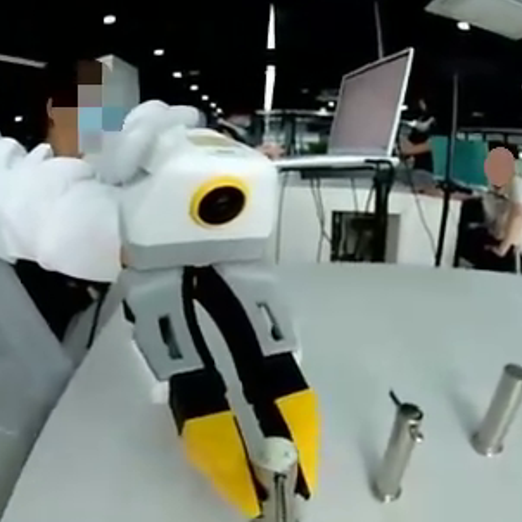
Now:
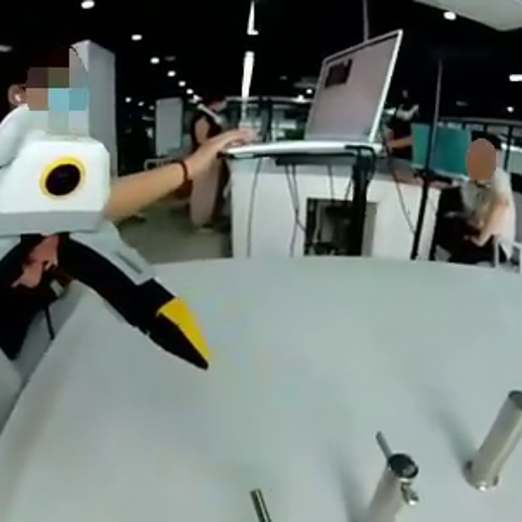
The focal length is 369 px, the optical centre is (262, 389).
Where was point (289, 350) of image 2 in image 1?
[316, 340]
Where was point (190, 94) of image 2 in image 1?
[214, 107]
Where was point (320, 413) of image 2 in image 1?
[343, 391]
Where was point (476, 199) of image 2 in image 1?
[496, 209]
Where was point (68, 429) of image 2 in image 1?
[118, 403]
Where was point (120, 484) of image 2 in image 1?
[167, 445]
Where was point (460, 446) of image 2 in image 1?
[468, 420]
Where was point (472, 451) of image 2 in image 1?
[478, 423]
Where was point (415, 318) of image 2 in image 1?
[430, 315]
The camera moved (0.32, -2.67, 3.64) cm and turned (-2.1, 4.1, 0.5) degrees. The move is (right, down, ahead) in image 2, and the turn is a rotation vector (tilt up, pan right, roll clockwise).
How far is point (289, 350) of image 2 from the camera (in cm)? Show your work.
Match in image 1: (316, 340)
Lens distortion: small
Corrected for the turn = (316, 340) rotated by (2.1, -4.1, -0.5) degrees = (289, 326)
Disparity in y = 326 - 350 = -24 px
Pixels from centre = 326 - 389 = -63 px
Depth = (focal length * move down - pixels from centre * move ahead) / disparity = (369 * (-2.67) - (-63) * 3.64) / (-24) = (-985.23 - (-229.32)) / (-24) = -755.91 / (-24) = 31.5 cm
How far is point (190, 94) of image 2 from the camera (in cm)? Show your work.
Match in image 1: (214, 107)
Lens distortion: too large to triangulate
Depth by eye ≈ 368.1 cm
